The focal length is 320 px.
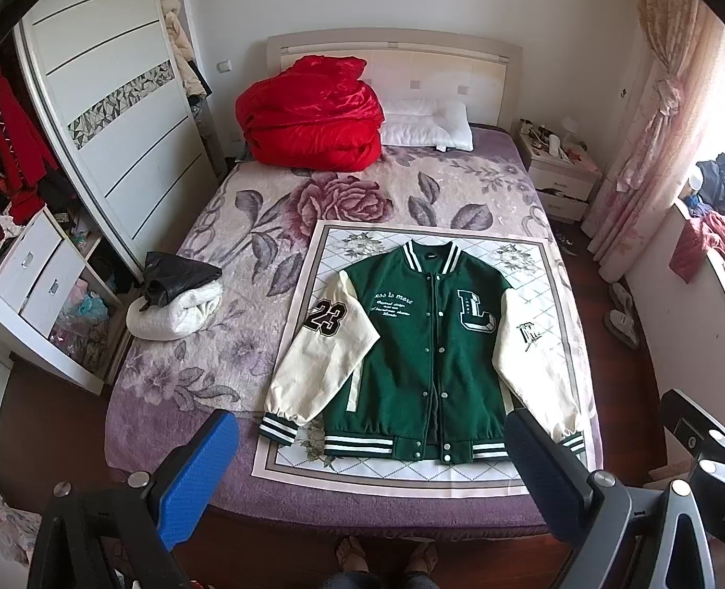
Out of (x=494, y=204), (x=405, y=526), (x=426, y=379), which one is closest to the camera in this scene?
(x=405, y=526)

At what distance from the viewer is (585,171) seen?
1.496 m

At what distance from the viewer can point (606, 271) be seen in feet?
4.970

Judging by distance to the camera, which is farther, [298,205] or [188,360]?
[298,205]

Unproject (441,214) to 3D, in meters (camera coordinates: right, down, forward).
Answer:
(0.293, -0.302, 1.147)

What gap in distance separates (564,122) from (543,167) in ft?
1.372

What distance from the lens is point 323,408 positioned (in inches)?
28.50

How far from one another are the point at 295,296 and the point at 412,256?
0.384 metres

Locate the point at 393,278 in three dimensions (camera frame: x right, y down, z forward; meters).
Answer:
(0.093, -0.049, 0.952)

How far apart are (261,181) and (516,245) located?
3.558ft

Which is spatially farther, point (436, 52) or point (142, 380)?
point (436, 52)

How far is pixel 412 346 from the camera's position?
820 millimetres

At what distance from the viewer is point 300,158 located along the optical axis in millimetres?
1279

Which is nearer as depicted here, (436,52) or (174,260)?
(174,260)

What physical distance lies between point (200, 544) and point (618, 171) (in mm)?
2691

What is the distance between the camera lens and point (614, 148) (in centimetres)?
137.6

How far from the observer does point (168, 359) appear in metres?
0.815

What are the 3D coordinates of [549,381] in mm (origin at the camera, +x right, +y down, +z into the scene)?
(514, 232, 750)

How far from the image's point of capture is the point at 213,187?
2.089 meters

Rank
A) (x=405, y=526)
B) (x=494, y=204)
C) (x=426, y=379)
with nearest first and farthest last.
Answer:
(x=405, y=526), (x=426, y=379), (x=494, y=204)

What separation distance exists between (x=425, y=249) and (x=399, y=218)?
0.180m

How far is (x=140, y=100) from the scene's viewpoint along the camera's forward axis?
114.0cm

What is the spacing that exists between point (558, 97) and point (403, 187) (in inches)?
53.12
